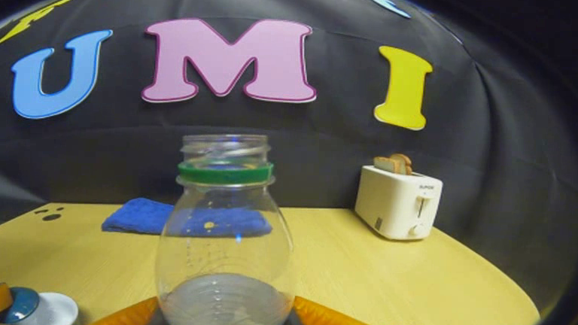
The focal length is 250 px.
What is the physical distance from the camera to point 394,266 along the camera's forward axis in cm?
33.1

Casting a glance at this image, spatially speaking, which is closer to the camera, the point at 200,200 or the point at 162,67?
the point at 200,200

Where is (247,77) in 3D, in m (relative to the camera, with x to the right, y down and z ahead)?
(-0.075, -0.206, 0.476)

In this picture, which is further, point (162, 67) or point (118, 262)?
point (162, 67)

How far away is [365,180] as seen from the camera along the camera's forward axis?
22.08 inches

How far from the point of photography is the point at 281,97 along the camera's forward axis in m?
0.503

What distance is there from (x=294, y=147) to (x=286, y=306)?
18.39 inches

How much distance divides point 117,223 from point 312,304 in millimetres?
443

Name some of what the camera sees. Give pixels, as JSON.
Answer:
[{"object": "lid", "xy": [19, 305]}, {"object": "capless water bottle", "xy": [225, 258]}]

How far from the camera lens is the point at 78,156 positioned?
42.4 centimetres

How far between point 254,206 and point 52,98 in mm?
615

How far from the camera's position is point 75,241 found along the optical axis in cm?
28.7

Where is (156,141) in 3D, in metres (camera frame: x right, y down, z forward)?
(-0.284, -0.065, 0.468)

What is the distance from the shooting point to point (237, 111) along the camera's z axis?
493 millimetres

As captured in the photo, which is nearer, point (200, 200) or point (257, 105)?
point (200, 200)

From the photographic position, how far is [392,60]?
530 millimetres

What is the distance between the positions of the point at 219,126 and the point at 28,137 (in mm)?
516

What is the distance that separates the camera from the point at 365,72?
1.723ft
